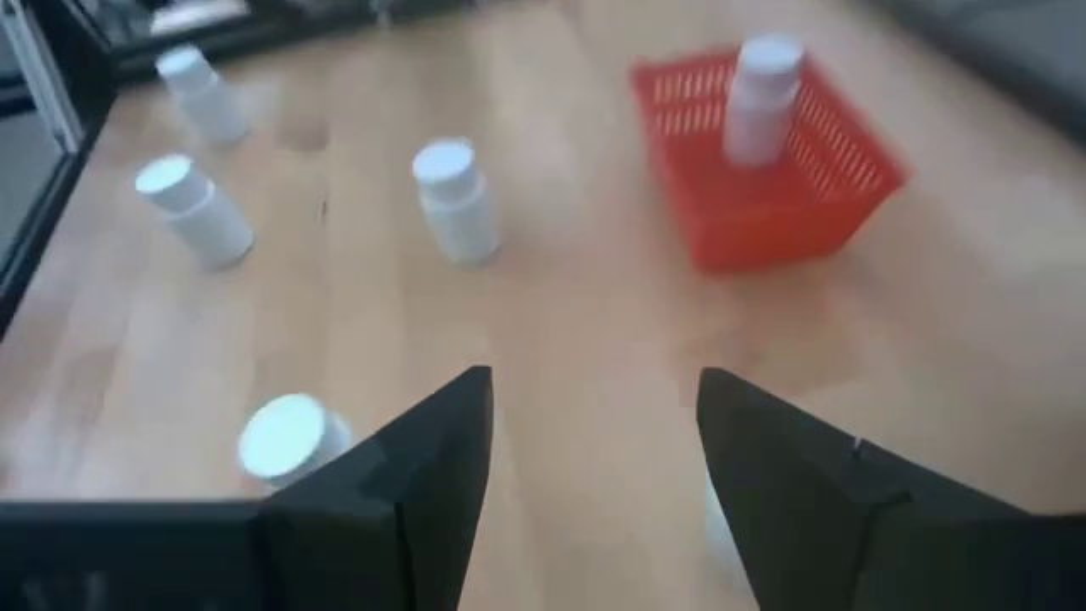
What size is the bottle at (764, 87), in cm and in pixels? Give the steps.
Real size ~ 8.0 cm
Edges: (748, 165), (775, 34)
Size in the image = sqrt((775 - 748)**2 + (165 - 34)**2) = 134 px
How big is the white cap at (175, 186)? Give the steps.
Real size ~ 3.9 cm
Edges: (151, 162), (193, 204)
Size in the image = sqrt((193 - 151)**2 + (204 - 162)**2) = 59 px
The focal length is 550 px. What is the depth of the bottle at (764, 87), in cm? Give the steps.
Depth = focal length * real size / size in the image = 550 * 8.0 / 134 = 32.8 cm
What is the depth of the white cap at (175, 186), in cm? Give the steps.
Depth = focal length * real size / size in the image = 550 * 3.9 / 59 = 36.4 cm
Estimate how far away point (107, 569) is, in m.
0.03
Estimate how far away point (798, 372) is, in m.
0.28
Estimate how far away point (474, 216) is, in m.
0.33
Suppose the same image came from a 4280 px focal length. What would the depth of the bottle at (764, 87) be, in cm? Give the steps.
Depth = focal length * real size / size in the image = 4280 * 8.0 / 134 = 255.5 cm
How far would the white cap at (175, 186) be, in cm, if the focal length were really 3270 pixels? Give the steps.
Depth = focal length * real size / size in the image = 3270 * 3.9 / 59 = 216.2 cm
